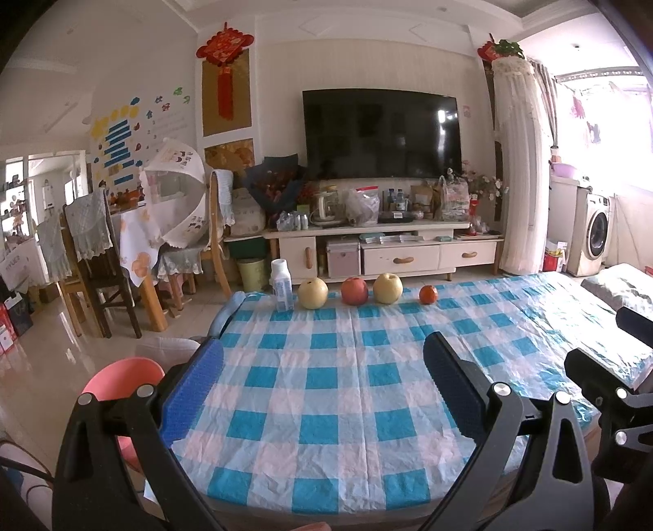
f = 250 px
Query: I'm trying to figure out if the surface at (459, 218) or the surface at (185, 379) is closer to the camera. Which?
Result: surface at (185, 379)
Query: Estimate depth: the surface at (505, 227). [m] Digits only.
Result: 1.60
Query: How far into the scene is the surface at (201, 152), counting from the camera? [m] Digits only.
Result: 1.68
